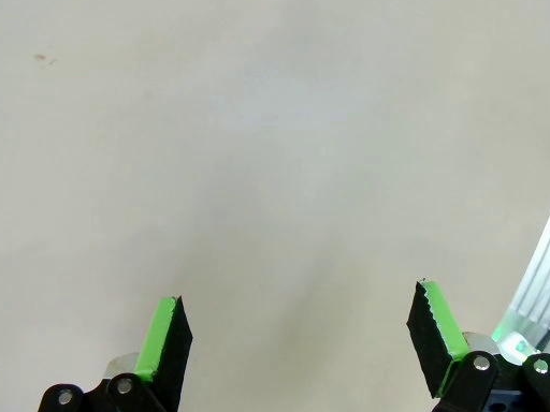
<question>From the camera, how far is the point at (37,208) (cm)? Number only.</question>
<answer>24.8</answer>
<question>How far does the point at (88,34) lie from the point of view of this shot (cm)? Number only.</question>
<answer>24.0</answer>
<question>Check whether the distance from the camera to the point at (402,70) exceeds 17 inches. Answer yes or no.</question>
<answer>No.</answer>
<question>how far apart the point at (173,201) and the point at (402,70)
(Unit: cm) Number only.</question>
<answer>19.1</answer>
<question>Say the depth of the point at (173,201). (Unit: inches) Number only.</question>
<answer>10.2</answer>
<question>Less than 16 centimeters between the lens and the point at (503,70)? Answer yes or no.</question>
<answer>No.</answer>
